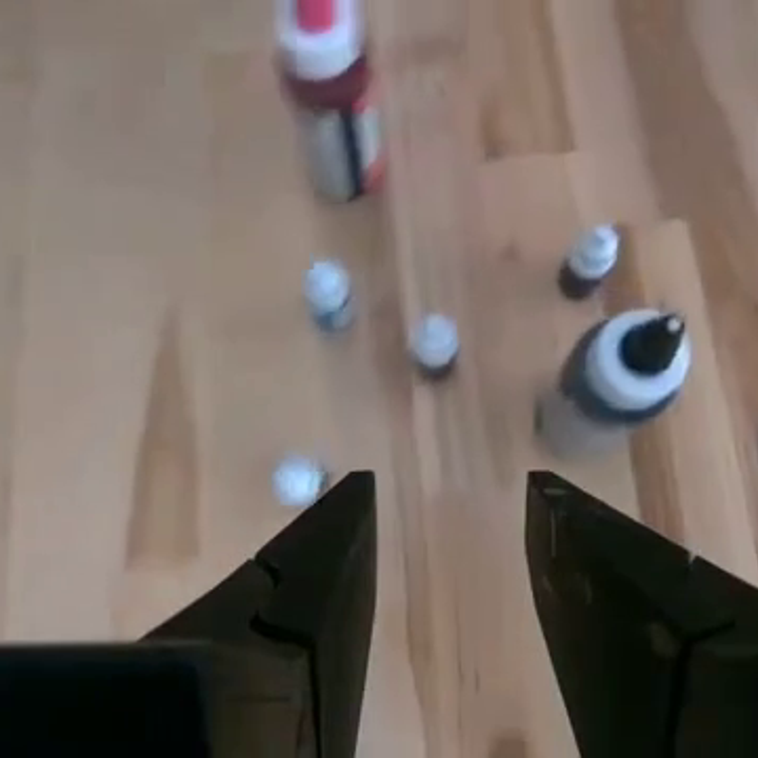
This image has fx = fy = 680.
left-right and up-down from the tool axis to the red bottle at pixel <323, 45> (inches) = 1 left, then 3 up
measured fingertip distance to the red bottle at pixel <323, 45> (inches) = 7
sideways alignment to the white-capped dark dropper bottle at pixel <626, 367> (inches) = 2 right
